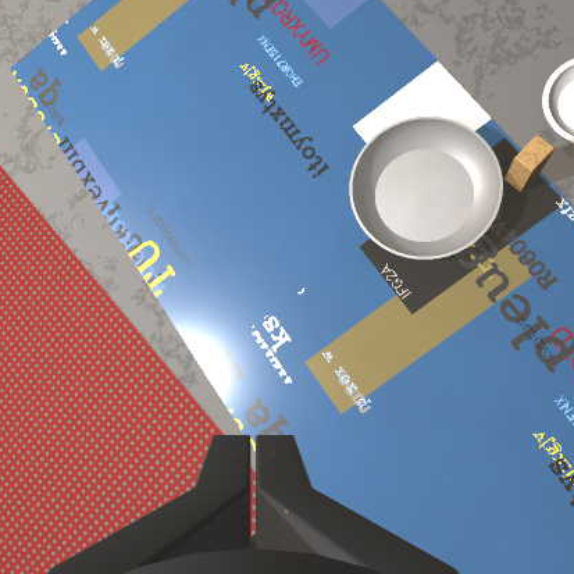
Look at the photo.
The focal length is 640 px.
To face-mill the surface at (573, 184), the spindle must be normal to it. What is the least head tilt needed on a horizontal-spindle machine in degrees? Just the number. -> 90
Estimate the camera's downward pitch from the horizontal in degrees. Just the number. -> 77
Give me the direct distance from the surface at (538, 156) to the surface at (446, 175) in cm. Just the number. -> 7
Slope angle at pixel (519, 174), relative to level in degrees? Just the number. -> 90
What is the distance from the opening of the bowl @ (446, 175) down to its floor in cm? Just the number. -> 2
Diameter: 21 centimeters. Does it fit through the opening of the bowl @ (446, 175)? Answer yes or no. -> No.
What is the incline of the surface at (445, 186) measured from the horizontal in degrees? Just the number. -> 0
